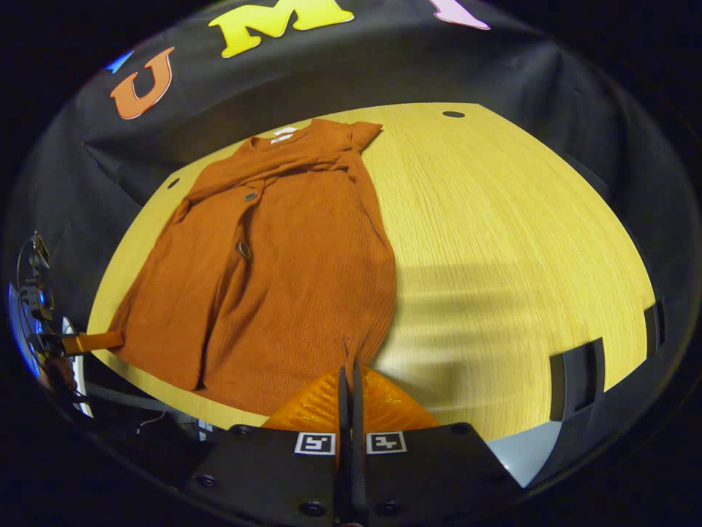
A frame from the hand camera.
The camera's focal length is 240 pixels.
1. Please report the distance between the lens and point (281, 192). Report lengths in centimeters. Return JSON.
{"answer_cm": 32.5}
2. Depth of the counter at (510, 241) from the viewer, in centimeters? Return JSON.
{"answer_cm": 20.7}
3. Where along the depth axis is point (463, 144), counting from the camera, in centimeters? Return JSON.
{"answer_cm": 33.4}
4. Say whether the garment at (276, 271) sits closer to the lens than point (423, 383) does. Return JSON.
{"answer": false}
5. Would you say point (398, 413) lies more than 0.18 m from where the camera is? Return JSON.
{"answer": false}
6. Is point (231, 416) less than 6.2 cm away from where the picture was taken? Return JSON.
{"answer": false}
